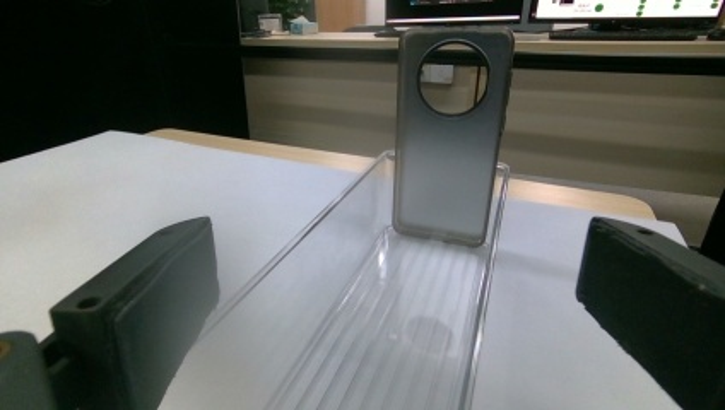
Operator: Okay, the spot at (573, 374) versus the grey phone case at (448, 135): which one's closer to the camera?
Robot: the spot at (573, 374)
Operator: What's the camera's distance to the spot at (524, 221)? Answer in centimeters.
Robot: 34.4cm
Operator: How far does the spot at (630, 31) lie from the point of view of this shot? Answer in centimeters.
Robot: 130.5cm
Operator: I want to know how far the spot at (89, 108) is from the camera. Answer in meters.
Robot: 1.217m
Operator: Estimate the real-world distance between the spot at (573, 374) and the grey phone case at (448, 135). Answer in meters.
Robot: 0.174m
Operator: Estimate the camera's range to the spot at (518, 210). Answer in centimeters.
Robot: 36.1cm
